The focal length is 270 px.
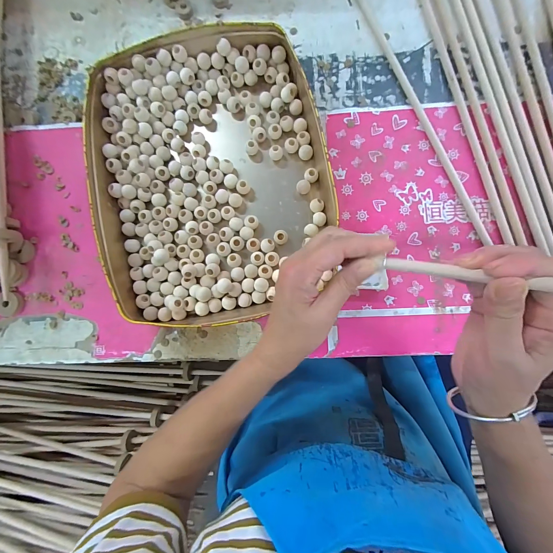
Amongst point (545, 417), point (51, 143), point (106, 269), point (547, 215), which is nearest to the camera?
point (106, 269)

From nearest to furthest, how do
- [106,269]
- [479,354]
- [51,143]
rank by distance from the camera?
[479,354] → [106,269] → [51,143]

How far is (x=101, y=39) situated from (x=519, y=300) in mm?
634

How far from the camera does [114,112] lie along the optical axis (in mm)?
376

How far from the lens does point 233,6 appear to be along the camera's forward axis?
422mm

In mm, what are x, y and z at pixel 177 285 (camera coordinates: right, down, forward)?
(-134, 13, 368)

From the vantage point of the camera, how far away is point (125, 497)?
9.73 inches

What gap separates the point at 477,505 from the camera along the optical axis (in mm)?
327

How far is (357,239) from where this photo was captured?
0.755 ft

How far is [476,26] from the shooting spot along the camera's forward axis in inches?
15.72

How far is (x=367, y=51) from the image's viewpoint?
40.7 cm

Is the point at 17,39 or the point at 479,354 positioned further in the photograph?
the point at 17,39

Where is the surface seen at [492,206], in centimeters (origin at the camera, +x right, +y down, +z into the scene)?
(29.9, -9.6, 37.7)

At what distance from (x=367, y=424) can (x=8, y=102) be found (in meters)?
0.69

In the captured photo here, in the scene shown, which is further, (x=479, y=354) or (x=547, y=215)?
(x=547, y=215)

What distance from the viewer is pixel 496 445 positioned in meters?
0.24

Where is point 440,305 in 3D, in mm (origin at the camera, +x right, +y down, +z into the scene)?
(223, 40, 371)

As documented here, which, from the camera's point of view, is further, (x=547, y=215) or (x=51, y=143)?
(x=51, y=143)

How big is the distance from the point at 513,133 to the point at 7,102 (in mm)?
744

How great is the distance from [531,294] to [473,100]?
33.7 cm

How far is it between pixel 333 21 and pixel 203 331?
506 millimetres

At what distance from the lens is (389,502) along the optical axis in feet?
0.65

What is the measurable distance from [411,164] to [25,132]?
22.60 inches
